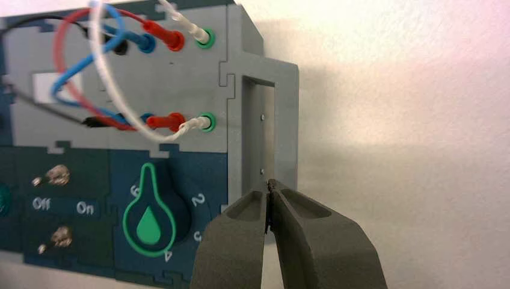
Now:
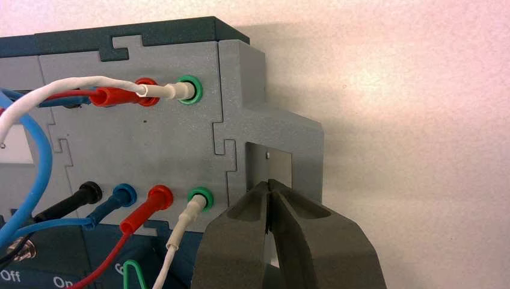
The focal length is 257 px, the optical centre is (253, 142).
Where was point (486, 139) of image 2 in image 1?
[440, 110]
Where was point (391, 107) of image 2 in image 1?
[362, 84]
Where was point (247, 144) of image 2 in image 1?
[244, 78]
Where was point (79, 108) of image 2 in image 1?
[126, 56]
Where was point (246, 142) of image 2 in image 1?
[243, 75]
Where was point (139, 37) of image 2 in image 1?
[175, 4]
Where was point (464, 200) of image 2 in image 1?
[428, 164]
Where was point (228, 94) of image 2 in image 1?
[232, 41]
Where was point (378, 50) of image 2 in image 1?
[350, 40]
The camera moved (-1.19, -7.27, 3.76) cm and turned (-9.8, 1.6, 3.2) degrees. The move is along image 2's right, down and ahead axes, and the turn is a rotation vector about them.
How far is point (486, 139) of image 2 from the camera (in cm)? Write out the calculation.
In image 1: (440, 110)
Lens distortion: small
With the camera's turn undone = (440, 110) rotated by (9.8, -1.6, -3.2) degrees = (433, 54)
Disparity in y = 54 - 139 = -85 px
Pixels from centre = 54 - 142 = -88 px
Depth = (focal length · move down - pixels from centre · move ahead) / disparity = (257 · (-7.27) - (-88) · 3.76) / (-85) = (-1868.39 - (-330.88)) / (-85) = -1537.51 / (-85) = 18.1 cm
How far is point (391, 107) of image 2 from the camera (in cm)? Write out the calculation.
In image 1: (362, 84)
Lens distortion: small
With the camera's turn undone = (362, 84) rotated by (9.8, -1.6, -3.2) degrees = (355, 30)
Disparity in y = 30 - 107 = -77 px
Pixels from centre = 30 - 142 = -112 px
Depth = (focal length · move down - pixels from centre · move ahead) / disparity = (257 · (-7.27) - (-112) · 3.76) / (-77) = (-1868.39 - (-421.12)) / (-77) = -1447.27 / (-77) = 18.8 cm
